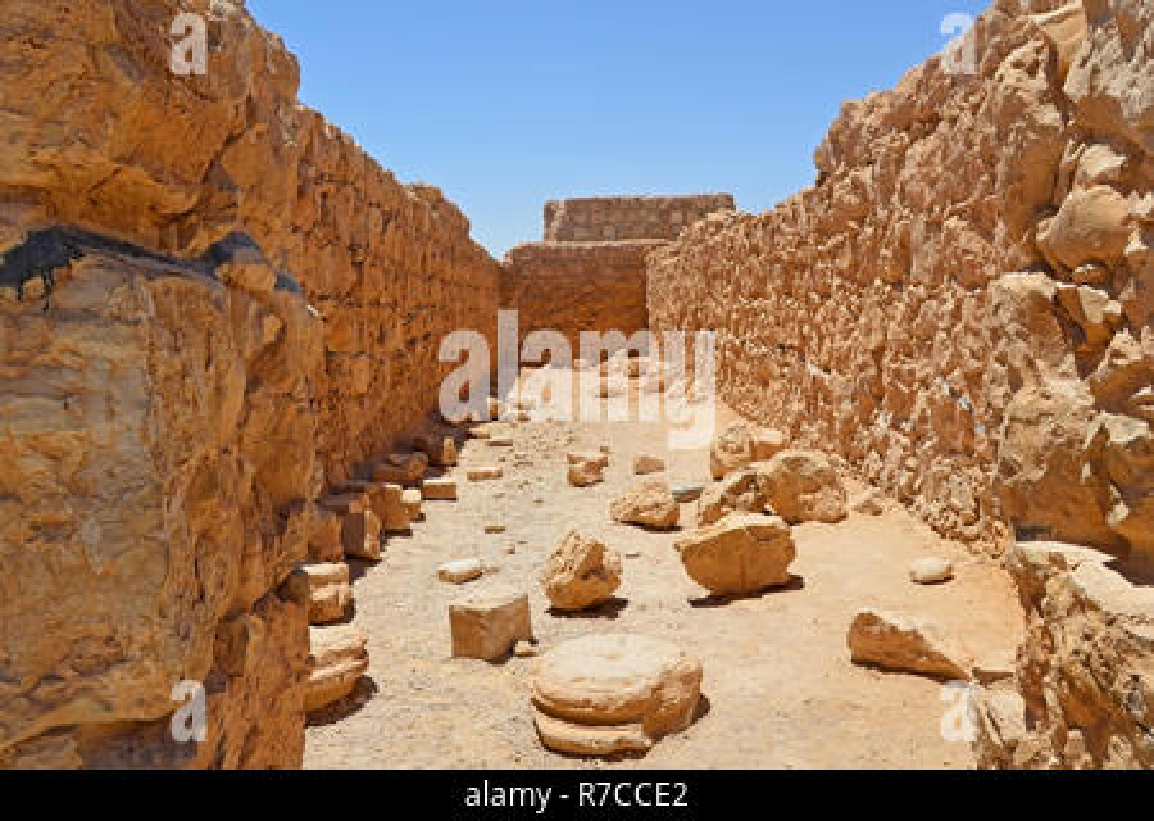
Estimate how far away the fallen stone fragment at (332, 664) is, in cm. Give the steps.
Edges: (328, 626), (328, 708)
Physical span: about 35.9 cm
Apparent span = 708 - 626 = 82 px
Focal length: about 770 px
Depth = focal length * physical span / apparent span = 770 * 35.9 / 82 = 337.1 cm
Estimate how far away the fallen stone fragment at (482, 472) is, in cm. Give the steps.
Edges: (465, 475), (503, 470)
Physical span: about 37.4 cm
Apparent span = sqrt((503 - 465)^2 + (475 - 470)^2) = 38 px
Depth = focal length * physical span / apparent span = 770 * 37.4 / 38 = 757.8 cm
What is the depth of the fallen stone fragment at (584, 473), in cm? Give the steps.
Edges: (566, 474), (603, 474)
Physical span: about 35.4 cm
Apparent span = 603 - 566 = 37 px
Depth = focal length * physical span / apparent span = 770 * 35.4 / 37 = 736.7 cm
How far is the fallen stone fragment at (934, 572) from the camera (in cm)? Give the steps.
Edges: (908, 572), (954, 569)
Physical span: about 23.7 cm
Apparent span = sqrt((954 - 908)^2 + (572 - 569)^2) = 46 px
Depth = focal length * physical span / apparent span = 770 * 23.7 / 46 = 396.7 cm
